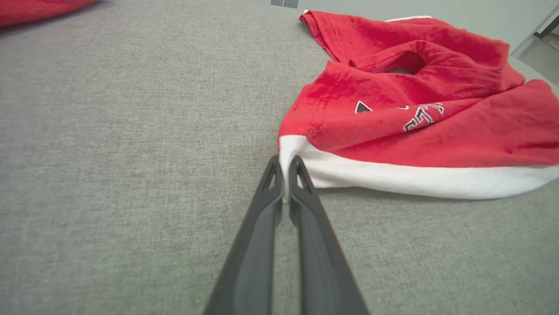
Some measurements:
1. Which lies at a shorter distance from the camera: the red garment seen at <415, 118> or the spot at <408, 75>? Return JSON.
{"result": "red garment seen at <415, 118>"}
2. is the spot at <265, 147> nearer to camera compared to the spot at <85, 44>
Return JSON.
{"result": true}
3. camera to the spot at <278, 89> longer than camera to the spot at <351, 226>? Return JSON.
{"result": true}
